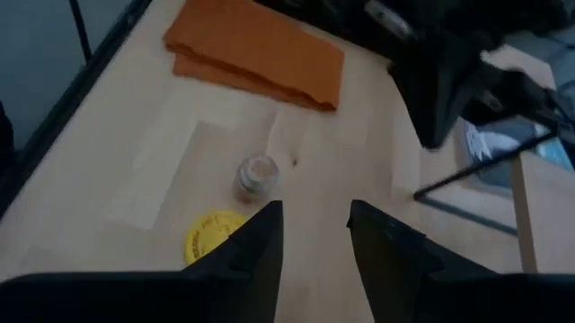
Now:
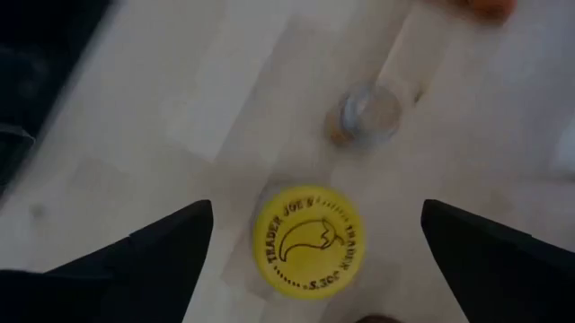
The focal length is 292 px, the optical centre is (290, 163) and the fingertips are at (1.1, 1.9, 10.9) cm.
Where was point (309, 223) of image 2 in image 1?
[217, 229]
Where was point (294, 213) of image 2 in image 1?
[208, 226]
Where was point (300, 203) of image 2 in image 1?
[211, 219]
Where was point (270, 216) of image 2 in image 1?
[194, 232]
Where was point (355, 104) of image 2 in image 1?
[245, 167]
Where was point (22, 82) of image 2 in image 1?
out of view
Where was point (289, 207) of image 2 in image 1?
[205, 223]
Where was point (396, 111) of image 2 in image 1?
[272, 167]
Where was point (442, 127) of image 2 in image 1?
[314, 179]
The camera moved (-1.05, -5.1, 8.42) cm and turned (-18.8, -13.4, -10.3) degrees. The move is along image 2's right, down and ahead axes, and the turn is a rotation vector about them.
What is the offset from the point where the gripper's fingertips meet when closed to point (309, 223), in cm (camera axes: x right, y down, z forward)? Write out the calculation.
Match in image 1: (217, 229)
Lens distortion: small
With the camera's turn undone = (217, 229) rotated by (18.8, 13.4, 10.3) degrees = (286, 124)
Disparity in y = 124 - 223 = -99 px
Pixels from centre = 124 - 163 = -39 px
Depth = (focal length * move down - pixels from centre * move ahead) / disparity = (292 * (-5.1) - (-39) * 8.42) / (-99) = (-1489.2 - (-328.38)) / (-99) = -1160.82 / (-99) = 11.7 cm
Right of the camera = (x - centre x) * depth / focal length = (309 - 290) * 11.7 / 292 = 0.8 cm
Down from the camera = (y - centre y) * depth / focal length = (223 - 163) * 11.7 / 292 = 2.4 cm
Offset = (right, down, depth) - fingertips = (0.8, 2.4, 11.7) - (1.1, 1.9, 10.9) = (-0.3, 0.5, 0.8) cm
Would closing now pinch that exact spot? maybe
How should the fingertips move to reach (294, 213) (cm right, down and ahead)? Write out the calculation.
Match in image 1: (208, 226)
Lens distortion: small
With the camera's turn undone = (208, 226) rotated by (18.8, 13.4, 10.3) degrees = (278, 120)
Disparity in y = 120 - 213 = -93 px
Pixels from centre = 120 - 163 = -43 px
Depth = (focal length * move down - pixels from centre * move ahead) / disparity = (292 * (-5.1) - (-43) * 8.42) / (-93) = (-1489.2 - (-362.06)) / (-93) = -1127.14 / (-93) = 12.1 cm
Right of the camera = (x - centre x) * depth / focal length = (294 - 290) * 12.1 / 292 = 0.2 cm
Down from the camera = (y - centre y) * depth / focal length = (213 - 163) * 12.1 / 292 = 2.1 cm
Offset = (right, down, depth) - fingertips = (0.2, 2.1, 12.1) - (1.1, 1.9, 10.9) = (-0.9, 0.2, 1.2) cm
Would closing now pinch that exact spot? maybe
